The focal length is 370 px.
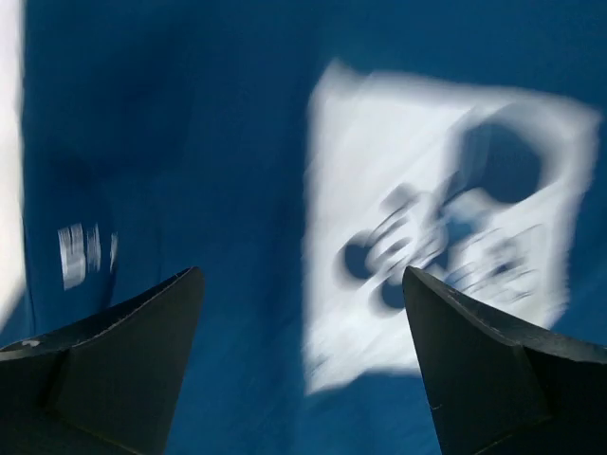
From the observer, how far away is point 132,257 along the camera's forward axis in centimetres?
19.1

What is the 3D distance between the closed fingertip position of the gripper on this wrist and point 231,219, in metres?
0.064

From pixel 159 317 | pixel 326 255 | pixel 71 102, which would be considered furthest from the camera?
pixel 326 255

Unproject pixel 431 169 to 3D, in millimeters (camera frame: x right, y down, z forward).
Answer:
(72, -37, 213)

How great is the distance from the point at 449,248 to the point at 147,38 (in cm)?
19.7

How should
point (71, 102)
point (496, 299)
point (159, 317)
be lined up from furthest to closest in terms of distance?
point (496, 299), point (71, 102), point (159, 317)

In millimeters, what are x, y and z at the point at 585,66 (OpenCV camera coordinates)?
(166, -99, 219)

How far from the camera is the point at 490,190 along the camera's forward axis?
0.223 m

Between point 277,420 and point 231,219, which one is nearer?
point 231,219

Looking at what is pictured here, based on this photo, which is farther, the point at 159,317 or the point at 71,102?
the point at 71,102

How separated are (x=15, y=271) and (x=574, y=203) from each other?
1.066 feet

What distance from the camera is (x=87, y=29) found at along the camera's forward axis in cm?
16.5

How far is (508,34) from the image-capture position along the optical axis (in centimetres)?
20.6

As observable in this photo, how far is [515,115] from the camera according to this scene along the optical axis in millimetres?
216

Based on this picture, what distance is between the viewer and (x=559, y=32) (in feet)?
0.692

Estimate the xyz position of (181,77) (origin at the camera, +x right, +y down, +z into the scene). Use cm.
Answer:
(-5.9, -7.5, 17.6)

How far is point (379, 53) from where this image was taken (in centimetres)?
19.4

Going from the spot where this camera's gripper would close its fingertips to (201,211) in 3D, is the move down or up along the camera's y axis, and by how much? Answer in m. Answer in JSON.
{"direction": "up", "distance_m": 0.028}

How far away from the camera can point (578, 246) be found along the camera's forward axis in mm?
246

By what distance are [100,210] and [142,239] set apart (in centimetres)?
2.4

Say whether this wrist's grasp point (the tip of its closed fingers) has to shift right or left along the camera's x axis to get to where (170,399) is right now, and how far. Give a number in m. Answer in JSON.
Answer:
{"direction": "left", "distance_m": 0.041}

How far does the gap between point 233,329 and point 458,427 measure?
139mm

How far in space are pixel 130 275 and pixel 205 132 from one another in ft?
0.274

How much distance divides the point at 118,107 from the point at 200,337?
4.98 inches

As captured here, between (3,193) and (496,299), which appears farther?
(496,299)

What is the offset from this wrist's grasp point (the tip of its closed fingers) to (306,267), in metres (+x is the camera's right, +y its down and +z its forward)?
(0.002, 0.002, 0.060)

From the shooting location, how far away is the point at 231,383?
21.7 cm
